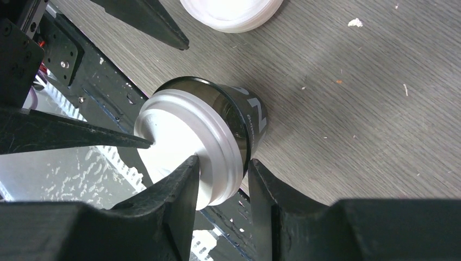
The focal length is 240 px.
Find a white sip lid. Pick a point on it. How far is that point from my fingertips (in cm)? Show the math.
Where the fingertips would meet: at (222, 162), depth ≈ 14.9 cm
White sip lid: at (178, 122), depth ≈ 14.6 cm
Forward = object depth - fingertip depth = 14.6 - 14.9 = -0.3 cm
Right of the fingertips ≈ -2.7 cm
Down from the fingertips ≈ -2.5 cm
Distance = √(forward² + right² + down²) = √((-0.3)² + (-2.7)² + (-2.5)²) = 3.7 cm
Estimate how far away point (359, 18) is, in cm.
18.2
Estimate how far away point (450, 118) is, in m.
0.173
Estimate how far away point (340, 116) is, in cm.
20.5
